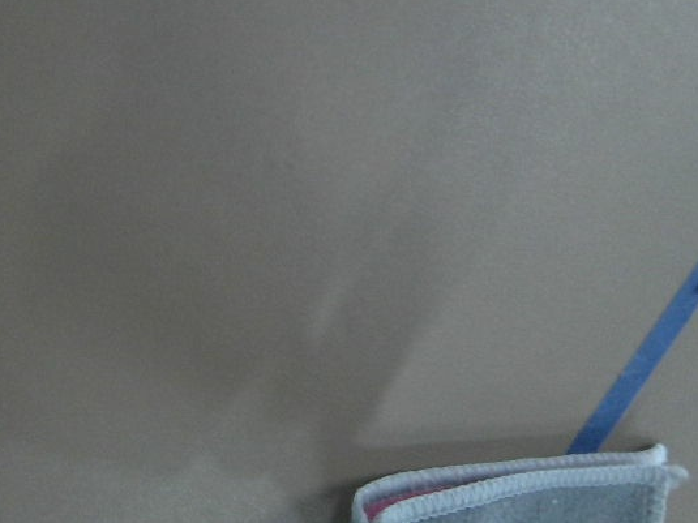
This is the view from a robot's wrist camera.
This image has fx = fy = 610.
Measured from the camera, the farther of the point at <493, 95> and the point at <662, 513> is the point at <662, 513>.
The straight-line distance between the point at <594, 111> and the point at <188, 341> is 138 millimetres.
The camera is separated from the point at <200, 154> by 156 millimetres.
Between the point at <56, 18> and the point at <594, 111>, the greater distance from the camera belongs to the point at <594, 111>.
